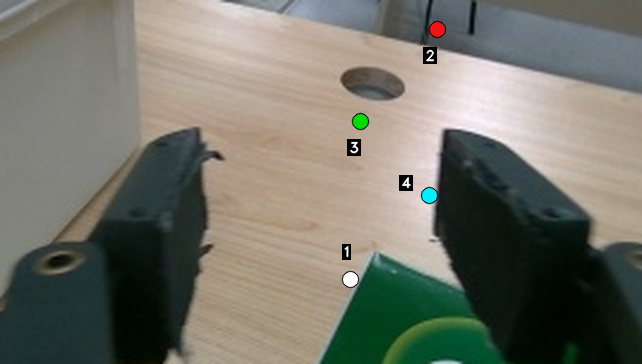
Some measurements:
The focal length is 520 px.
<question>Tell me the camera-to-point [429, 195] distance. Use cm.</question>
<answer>31.2cm</answer>
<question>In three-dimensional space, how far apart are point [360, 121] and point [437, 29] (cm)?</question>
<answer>174.2cm</answer>
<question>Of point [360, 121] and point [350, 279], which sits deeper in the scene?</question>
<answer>point [360, 121]</answer>
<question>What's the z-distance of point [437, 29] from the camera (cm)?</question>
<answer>196.7cm</answer>
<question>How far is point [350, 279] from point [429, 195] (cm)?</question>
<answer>8.2cm</answer>
